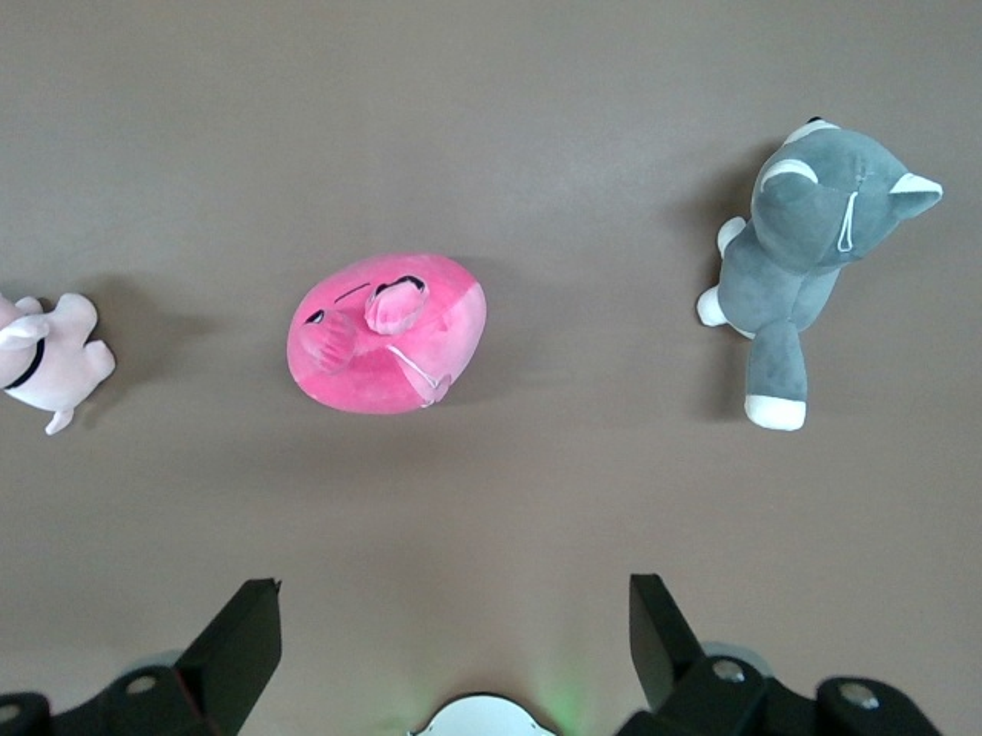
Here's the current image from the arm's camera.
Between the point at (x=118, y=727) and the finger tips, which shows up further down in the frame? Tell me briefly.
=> In the frame, the point at (x=118, y=727) appears further down.
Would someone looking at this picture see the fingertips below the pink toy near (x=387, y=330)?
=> Yes.
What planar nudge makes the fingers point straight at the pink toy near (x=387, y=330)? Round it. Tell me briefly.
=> It needs 0.07 metres left and 0.06 metres up.
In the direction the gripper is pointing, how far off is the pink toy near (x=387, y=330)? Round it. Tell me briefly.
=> Approximately 0.29 metres.
